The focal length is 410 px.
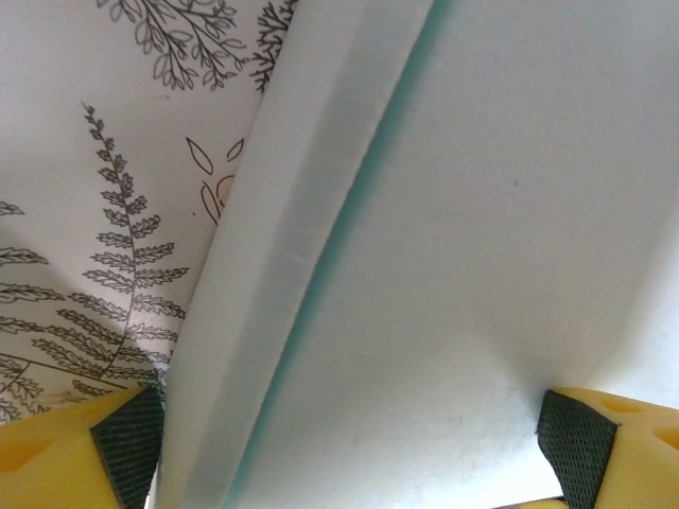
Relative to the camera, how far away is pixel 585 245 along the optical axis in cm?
10.6

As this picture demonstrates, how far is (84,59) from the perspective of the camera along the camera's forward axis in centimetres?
6.5

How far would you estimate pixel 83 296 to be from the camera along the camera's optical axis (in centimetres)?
8.1

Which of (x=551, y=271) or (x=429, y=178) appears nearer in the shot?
(x=429, y=178)

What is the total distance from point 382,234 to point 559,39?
0.05 m

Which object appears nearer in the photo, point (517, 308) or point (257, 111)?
point (257, 111)

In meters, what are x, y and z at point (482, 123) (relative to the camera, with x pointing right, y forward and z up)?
(0.028, 0.083, 0.027)

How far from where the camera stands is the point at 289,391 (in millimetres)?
88

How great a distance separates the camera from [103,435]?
2.87 inches

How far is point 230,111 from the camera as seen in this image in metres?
0.08

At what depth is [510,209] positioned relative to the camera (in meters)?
0.09

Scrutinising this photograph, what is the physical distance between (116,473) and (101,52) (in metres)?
0.07

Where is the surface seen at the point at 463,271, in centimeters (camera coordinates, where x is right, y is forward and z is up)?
(2.7, 9.4, -0.4)

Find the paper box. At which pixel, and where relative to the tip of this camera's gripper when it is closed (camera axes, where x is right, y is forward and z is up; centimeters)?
(477,244), offset (2.9, 0.0, 3.7)

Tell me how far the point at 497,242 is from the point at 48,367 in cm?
10.0

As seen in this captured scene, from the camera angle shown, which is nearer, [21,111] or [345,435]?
[21,111]

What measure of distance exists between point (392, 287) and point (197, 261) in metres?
0.04

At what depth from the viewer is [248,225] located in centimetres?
7.6
